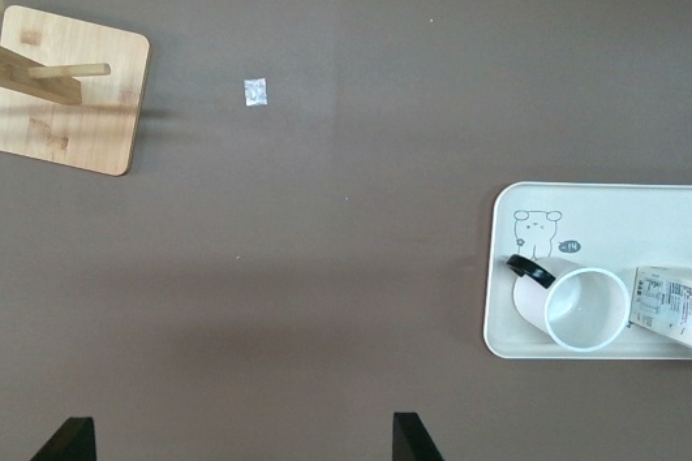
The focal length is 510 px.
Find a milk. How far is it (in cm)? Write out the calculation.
Position in the image: (665, 305)
Edge pixels: (660, 267), (660, 334)
Size in pixels = 334 - 267 = 67 px
Actual size ~ 7.7 cm
Depth = focal length * actual size / size in pixels = 510 * 7.7 / 67 = 58.6 cm
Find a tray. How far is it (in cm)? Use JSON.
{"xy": [640, 206], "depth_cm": 60.8}
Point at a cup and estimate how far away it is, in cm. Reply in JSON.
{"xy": [585, 309], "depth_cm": 59.2}
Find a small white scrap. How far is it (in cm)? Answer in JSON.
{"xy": [256, 93], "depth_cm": 57.8}
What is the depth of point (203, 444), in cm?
63.6
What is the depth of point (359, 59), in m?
0.576
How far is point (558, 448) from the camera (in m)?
0.652
